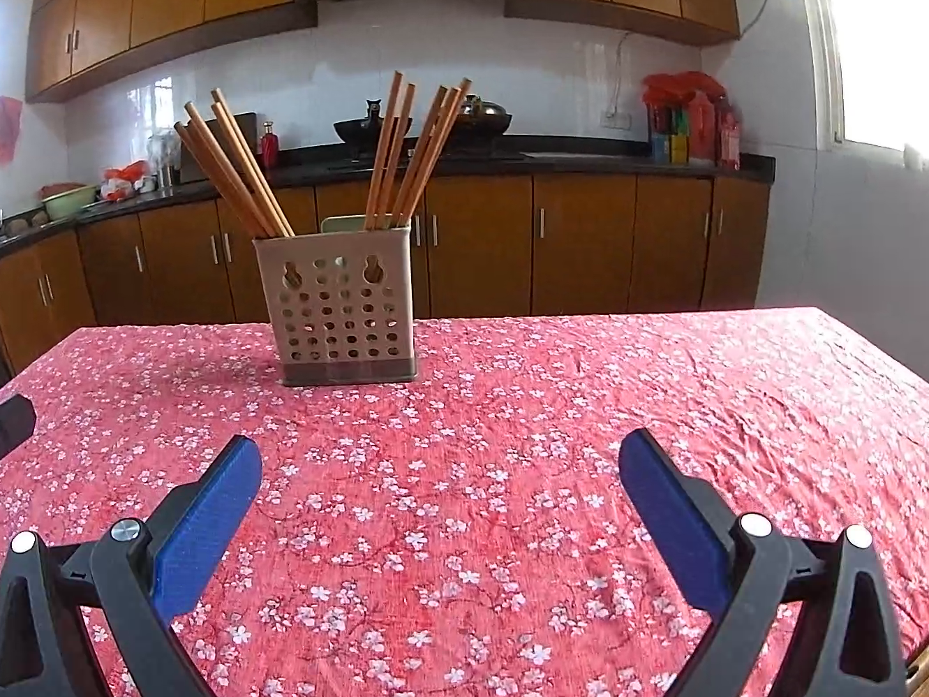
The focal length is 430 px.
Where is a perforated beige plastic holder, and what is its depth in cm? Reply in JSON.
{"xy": [335, 289], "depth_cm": 35.7}
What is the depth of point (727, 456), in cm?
26.4
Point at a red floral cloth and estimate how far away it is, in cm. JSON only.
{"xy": [443, 579], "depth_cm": 20.1}
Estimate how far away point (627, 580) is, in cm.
18.7
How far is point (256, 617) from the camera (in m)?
0.17
